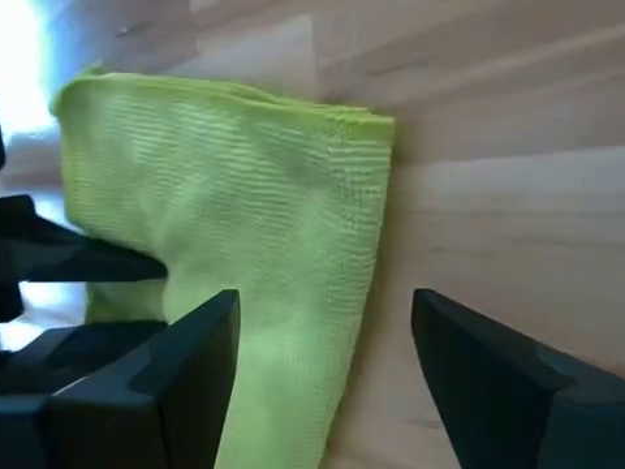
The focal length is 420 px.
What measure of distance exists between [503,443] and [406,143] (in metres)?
0.072

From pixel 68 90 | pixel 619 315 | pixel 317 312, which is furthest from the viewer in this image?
pixel 68 90

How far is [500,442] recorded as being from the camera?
0.234 ft

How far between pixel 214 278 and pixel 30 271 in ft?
0.255

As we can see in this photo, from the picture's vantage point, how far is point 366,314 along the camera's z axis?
0.427 ft

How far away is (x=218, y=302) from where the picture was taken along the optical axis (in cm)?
9.4

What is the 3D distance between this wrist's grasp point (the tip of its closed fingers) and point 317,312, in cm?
2.5

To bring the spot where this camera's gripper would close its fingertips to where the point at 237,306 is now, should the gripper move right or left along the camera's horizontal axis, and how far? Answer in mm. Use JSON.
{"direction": "left", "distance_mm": 23}

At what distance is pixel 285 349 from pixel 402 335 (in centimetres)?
4.2

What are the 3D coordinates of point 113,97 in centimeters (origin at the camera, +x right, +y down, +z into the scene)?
(-7.7, -5.4, 16.1)

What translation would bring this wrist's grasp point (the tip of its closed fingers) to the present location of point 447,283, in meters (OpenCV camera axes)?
(0.030, -0.006, 0.003)

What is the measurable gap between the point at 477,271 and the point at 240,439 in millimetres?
117

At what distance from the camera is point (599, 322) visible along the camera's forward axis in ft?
0.308

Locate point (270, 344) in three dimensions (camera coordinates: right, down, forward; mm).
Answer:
(-15, 39, 149)

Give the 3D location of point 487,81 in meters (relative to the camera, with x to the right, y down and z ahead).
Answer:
(0.040, -0.035, 0.098)

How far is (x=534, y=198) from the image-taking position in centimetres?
9.7

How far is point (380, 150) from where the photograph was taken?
0.366 ft

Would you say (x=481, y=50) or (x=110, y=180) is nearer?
(x=481, y=50)

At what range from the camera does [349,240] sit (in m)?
0.121

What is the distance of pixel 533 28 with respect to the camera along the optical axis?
0.091 metres

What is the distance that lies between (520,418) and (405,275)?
0.056 meters

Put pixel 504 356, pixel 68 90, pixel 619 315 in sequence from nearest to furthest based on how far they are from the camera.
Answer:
pixel 504 356 → pixel 619 315 → pixel 68 90

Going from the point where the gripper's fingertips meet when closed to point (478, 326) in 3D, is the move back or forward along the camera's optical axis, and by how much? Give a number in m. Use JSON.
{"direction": "back", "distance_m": 0.026}

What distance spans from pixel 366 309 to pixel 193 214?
0.071 m

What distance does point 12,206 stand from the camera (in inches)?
6.80

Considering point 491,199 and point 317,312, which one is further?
point 317,312

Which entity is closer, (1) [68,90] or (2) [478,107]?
(2) [478,107]
